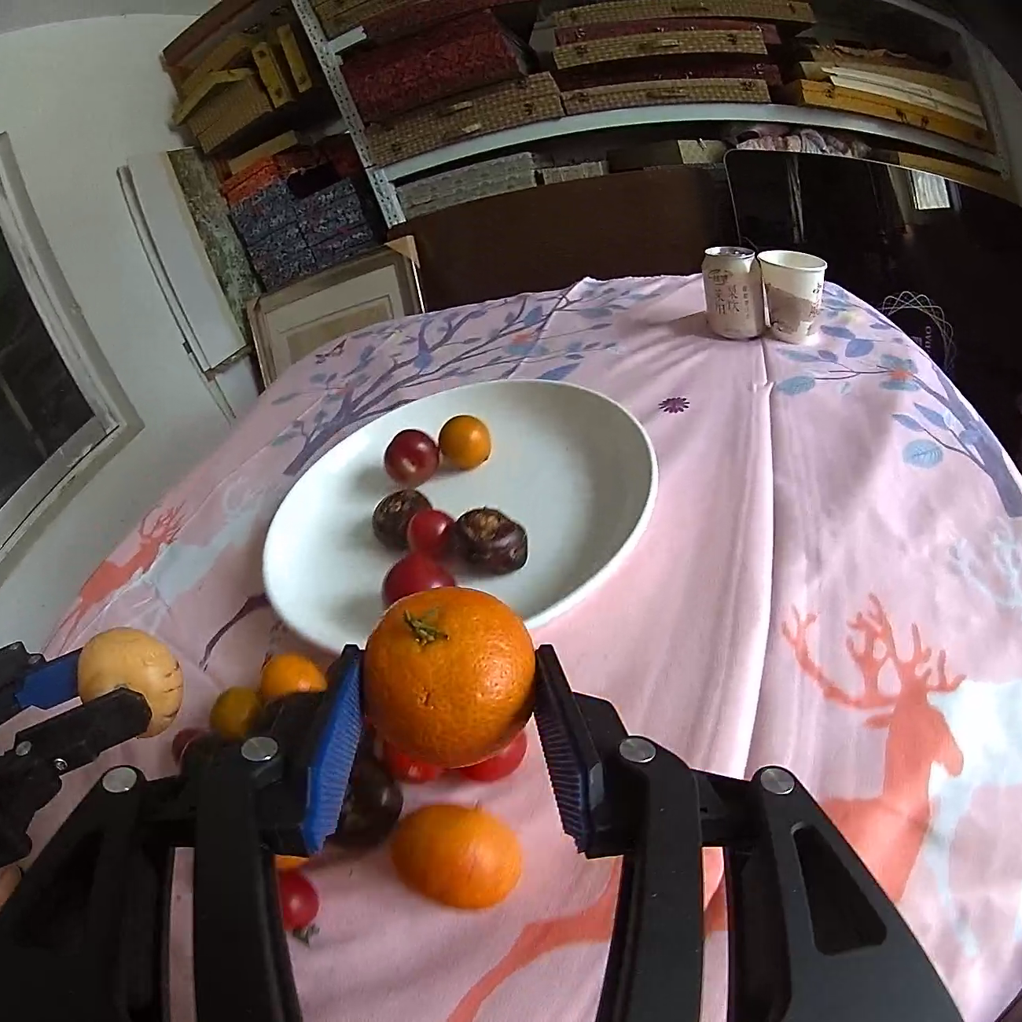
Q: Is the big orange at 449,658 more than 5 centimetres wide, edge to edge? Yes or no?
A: no
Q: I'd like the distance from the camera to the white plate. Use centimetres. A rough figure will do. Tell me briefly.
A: The camera depth at the white plate is 32 centimetres.
